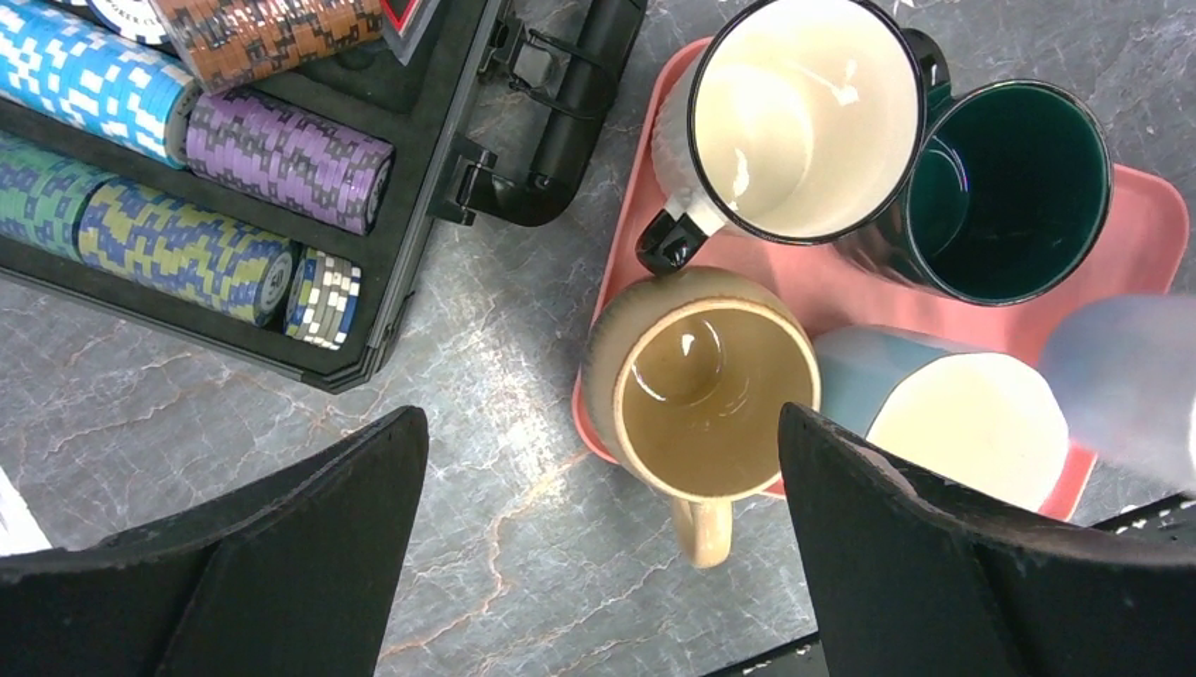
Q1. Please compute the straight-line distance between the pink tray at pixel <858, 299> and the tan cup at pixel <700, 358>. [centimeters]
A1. 9.6 centimetres

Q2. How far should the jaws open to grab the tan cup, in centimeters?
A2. 8.9 centimetres

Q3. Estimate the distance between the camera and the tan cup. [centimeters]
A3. 31.6 centimetres

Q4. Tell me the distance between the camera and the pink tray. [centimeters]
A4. 33.3 centimetres

